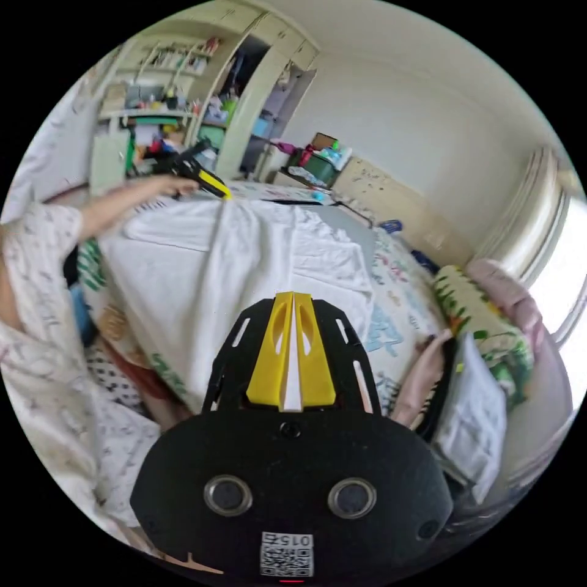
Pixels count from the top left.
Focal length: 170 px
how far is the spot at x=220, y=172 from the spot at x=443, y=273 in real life 340.8 centimetres or so.
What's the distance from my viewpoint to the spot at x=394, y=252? Roughly 134.9 centimetres.
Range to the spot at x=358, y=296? 46.6 centimetres or so.
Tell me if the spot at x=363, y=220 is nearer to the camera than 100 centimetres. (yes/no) no
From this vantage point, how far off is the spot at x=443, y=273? Depth: 118.0 centimetres.
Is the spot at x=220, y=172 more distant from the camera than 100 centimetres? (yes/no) yes
